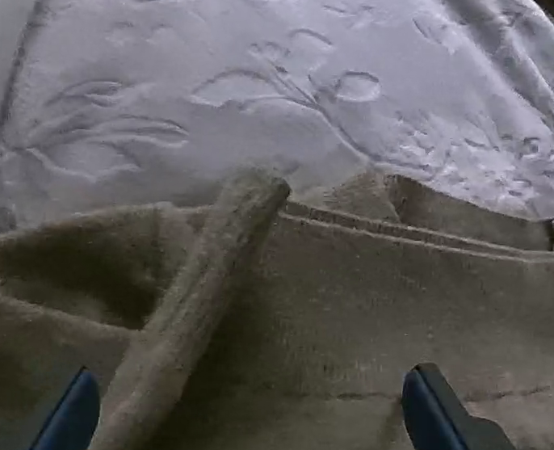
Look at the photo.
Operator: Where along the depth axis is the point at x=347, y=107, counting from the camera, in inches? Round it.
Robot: 10 in
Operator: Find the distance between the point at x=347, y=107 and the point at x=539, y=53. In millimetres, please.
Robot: 186 mm
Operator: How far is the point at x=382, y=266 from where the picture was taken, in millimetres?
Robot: 210 mm
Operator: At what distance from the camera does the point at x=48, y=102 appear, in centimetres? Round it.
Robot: 19 cm
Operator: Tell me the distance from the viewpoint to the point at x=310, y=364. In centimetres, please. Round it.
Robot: 18 cm
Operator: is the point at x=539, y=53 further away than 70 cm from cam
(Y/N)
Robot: N
